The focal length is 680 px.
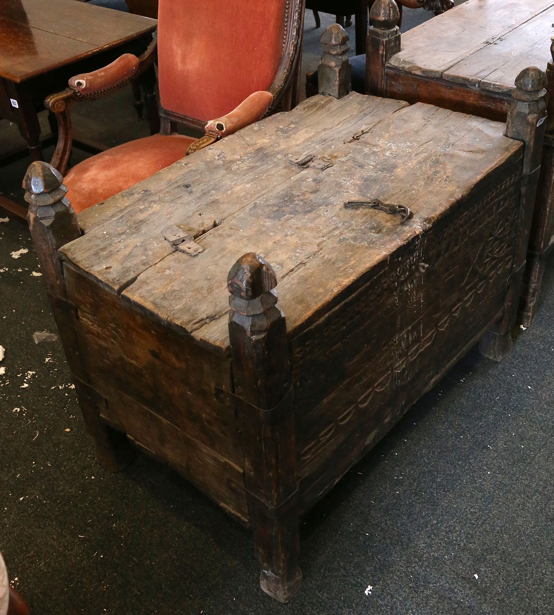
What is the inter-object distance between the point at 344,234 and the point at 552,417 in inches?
37.7

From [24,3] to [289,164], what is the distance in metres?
2.11

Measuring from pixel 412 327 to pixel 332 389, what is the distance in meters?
0.31

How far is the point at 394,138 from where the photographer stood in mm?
1817

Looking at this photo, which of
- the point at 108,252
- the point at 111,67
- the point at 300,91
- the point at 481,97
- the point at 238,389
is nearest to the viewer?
the point at 238,389

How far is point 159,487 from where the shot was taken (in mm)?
1872

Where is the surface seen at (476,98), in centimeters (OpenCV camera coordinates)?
(57, -60, 195)

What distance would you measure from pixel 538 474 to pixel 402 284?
0.73 meters

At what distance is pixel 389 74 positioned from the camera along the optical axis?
2.09 metres

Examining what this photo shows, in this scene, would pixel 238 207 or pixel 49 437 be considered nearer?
pixel 238 207

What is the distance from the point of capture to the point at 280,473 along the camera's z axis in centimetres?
135

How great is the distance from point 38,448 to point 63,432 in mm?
87

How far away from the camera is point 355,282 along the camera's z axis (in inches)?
53.5

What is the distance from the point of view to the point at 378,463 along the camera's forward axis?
6.21 ft

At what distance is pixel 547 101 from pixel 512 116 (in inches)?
7.2

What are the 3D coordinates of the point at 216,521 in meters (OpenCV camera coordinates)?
(-0.16, 0.56, 1.78)

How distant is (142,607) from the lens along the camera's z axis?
1587 mm

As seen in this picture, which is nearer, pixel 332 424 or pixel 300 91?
pixel 332 424

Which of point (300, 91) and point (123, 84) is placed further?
point (300, 91)

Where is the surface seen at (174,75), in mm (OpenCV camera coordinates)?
(-358, -813, 2373)

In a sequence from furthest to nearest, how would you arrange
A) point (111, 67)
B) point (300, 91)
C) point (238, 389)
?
point (300, 91) → point (111, 67) → point (238, 389)

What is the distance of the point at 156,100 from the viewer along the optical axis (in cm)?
311

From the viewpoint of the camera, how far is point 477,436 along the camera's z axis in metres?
1.95
